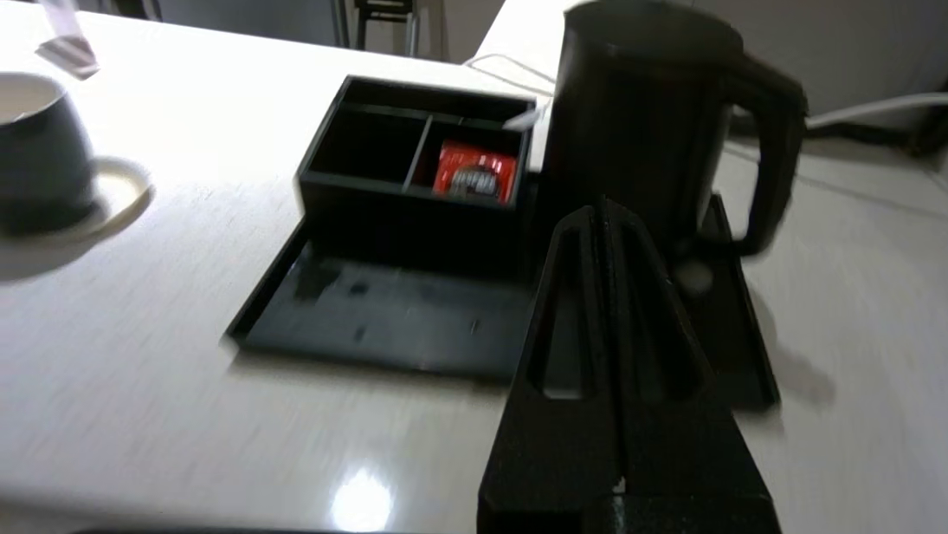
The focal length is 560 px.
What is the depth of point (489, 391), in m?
0.33
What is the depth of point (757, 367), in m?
0.37
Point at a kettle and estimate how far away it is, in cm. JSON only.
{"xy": [656, 68], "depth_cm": 31.1}
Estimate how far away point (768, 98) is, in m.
0.31
